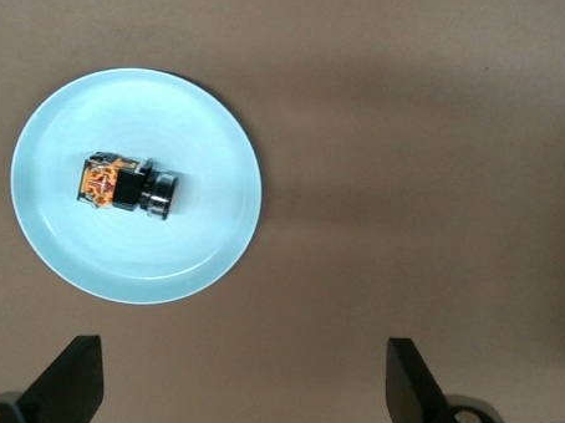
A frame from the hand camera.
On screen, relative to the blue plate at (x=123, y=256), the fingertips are lower.
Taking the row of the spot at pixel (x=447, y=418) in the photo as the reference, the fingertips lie above it.
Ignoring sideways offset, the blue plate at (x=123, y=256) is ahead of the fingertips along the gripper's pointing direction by 224 millimeters.
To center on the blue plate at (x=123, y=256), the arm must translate left.
